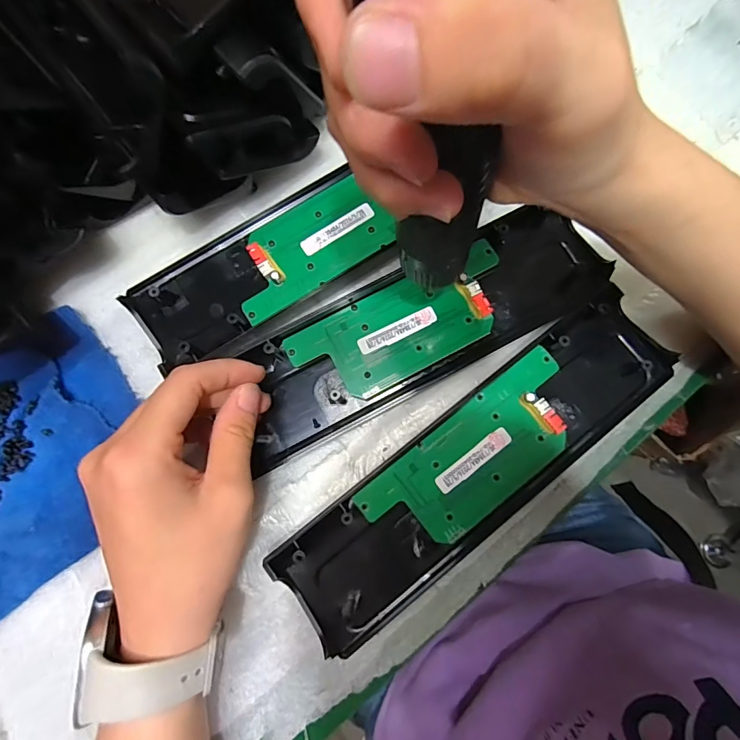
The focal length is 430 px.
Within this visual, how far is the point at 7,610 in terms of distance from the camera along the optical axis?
24.8 cm

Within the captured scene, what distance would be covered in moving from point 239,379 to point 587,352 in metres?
0.199

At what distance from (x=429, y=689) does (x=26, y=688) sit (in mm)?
252

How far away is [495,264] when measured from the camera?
0.849ft

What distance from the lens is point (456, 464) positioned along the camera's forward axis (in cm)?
24.1

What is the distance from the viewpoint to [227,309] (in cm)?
27.4

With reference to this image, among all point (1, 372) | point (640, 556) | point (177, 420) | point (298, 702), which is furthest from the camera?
point (640, 556)

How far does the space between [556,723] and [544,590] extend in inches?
4.32

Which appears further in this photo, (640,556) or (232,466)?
(640,556)

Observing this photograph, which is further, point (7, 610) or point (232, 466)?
point (7, 610)

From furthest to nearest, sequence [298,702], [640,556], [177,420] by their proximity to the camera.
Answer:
[640,556]
[298,702]
[177,420]

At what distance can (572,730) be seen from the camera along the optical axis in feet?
0.711

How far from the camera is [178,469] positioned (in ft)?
0.625

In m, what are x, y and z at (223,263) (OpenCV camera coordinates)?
(-0.089, -0.066, 0.274)

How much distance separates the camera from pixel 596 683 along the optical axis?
0.744 ft

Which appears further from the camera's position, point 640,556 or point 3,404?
point 640,556

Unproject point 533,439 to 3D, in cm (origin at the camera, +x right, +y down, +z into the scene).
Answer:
(9.3, 3.9, 23.8)

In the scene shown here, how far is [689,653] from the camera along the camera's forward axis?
211 mm

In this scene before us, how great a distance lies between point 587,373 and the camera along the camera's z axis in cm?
25.2

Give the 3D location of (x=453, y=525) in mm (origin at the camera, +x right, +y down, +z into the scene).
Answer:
(47, 85, 235)

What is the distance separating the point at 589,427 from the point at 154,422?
22.7cm

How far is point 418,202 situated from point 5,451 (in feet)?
0.897

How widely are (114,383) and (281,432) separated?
10.3 centimetres
